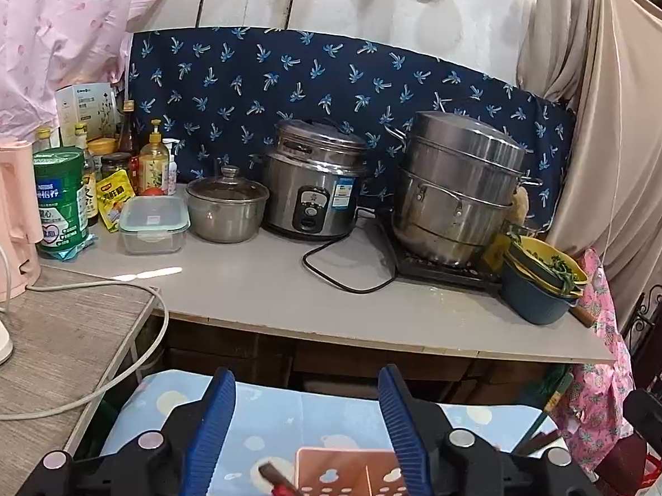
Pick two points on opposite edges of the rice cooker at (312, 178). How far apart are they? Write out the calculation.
Actual span ~ 21.9 cm
Edge pixels: (265, 173), (360, 184)
Apparent span = sqrt((360 - 265)**2 + (184 - 173)**2) = 96 px
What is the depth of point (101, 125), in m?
0.781
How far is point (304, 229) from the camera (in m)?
0.774
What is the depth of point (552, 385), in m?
0.782
